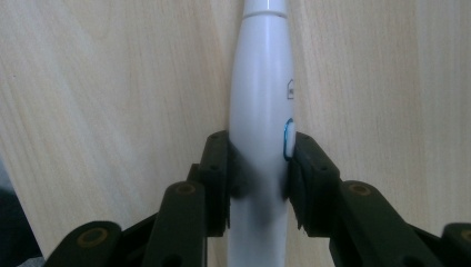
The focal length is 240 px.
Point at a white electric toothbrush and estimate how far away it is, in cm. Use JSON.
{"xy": [262, 91], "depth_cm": 8.0}
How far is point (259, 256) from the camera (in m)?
0.090
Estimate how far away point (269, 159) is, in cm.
8.4
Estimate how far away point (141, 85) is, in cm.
10.5
